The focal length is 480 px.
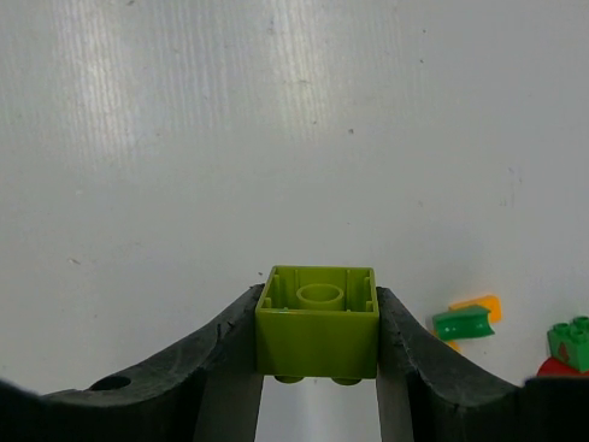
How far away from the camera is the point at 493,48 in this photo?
0.292 m

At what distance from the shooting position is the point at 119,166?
28.0 cm

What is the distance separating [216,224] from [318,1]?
0.144 m

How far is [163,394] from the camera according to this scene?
0.222 ft

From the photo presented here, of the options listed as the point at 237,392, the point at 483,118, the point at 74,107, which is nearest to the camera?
the point at 237,392

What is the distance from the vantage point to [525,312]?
1.014 feet

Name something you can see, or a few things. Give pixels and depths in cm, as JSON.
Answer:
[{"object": "table", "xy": [304, 96], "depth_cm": 28.5}, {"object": "orange brick", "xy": [482, 306], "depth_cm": 29.3}, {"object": "studded green brick", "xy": [584, 345], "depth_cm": 28.3}, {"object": "held lime brick", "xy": [317, 328], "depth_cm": 11.8}, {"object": "green scrap", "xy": [464, 325], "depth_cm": 28.3}]

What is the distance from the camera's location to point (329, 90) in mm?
286

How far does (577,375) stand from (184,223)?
10.46 inches

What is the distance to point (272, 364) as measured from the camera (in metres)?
0.124

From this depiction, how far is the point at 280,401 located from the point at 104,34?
23.9cm

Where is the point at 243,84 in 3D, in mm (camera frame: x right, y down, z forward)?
(-29, -79, 281)

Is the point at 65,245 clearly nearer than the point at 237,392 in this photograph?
No

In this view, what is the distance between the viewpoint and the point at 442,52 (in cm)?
29.0

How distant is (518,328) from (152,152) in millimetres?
262

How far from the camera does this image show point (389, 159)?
29.2cm

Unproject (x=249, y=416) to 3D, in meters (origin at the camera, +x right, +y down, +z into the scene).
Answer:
(-0.011, 0.047, 0.115)

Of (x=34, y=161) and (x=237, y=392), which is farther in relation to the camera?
(x=34, y=161)
